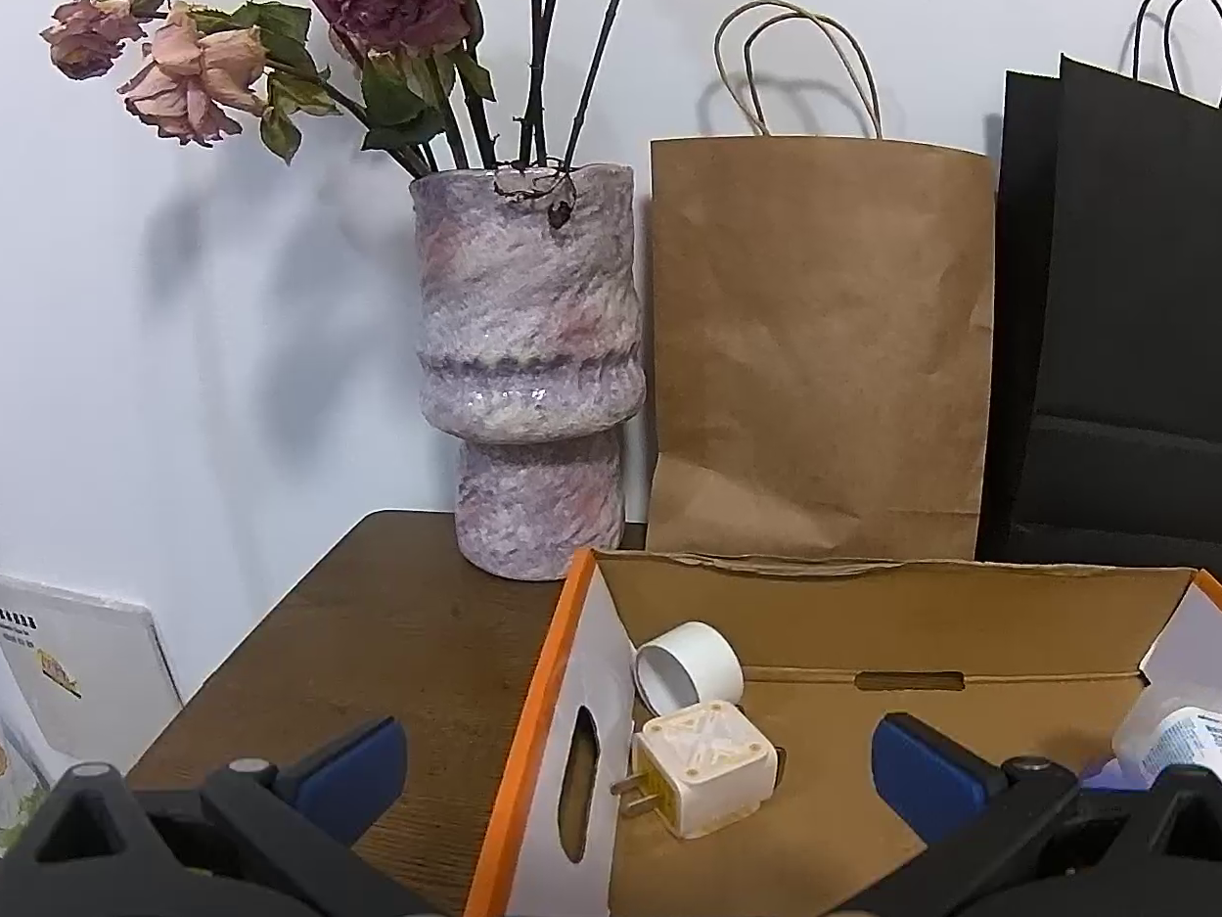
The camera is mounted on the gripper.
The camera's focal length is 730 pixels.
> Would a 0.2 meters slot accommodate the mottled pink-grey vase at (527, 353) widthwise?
Yep
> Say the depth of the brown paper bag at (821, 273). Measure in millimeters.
385 millimeters
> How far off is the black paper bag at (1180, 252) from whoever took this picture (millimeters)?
296 millimeters
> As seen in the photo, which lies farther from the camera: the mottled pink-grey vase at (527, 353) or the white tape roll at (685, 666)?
The mottled pink-grey vase
